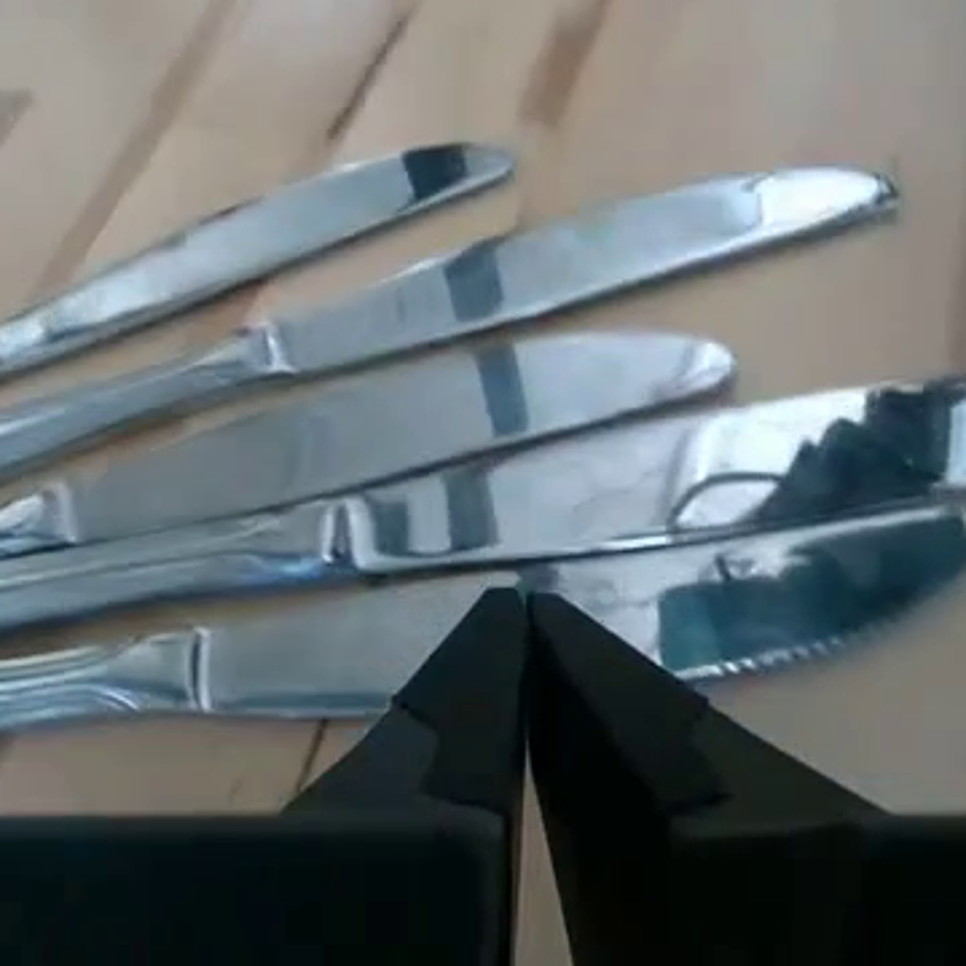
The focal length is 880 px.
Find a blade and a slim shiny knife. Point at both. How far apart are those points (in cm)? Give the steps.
Blade: pixel (446, 406), depth ~ 13.8 cm
Slim shiny knife: pixel (854, 452), depth ~ 12.2 cm
Gap in the image plane ~ 5.8 cm
Depth gap = 13.8 - 12.2 = 1.6 cm
Straight-line distance = sqrt(gap in the image plane**2 + depth gap**2) = sqrt(5.8**2 + 1.6**2) = 6.0 cm
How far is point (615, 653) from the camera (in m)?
0.09
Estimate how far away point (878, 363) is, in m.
0.13
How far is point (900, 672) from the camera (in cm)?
10.9
